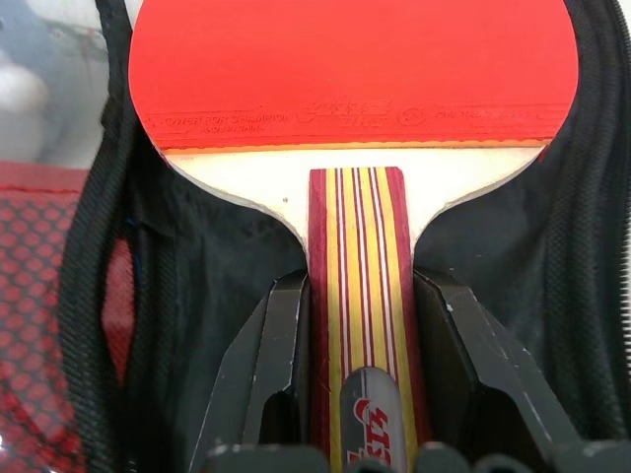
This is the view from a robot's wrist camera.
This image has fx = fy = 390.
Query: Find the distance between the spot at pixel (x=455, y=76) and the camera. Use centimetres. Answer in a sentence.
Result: The distance between the lens and the spot at pixel (x=455, y=76) is 11.1 centimetres.
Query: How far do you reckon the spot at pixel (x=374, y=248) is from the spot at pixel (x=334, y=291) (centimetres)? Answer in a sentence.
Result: The actual distance between the spot at pixel (x=374, y=248) and the spot at pixel (x=334, y=291) is close to 1.3 centimetres.
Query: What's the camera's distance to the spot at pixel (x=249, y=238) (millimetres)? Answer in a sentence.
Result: The distance between the lens and the spot at pixel (x=249, y=238) is 115 millimetres.
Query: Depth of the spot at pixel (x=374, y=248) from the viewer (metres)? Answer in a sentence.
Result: Relative to the camera, the spot at pixel (x=374, y=248) sits at a depth of 0.087 metres.
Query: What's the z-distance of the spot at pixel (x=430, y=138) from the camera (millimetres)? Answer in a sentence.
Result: Seen from the camera, the spot at pixel (x=430, y=138) lies at a depth of 106 millimetres.
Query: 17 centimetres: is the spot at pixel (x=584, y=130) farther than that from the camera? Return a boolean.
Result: False
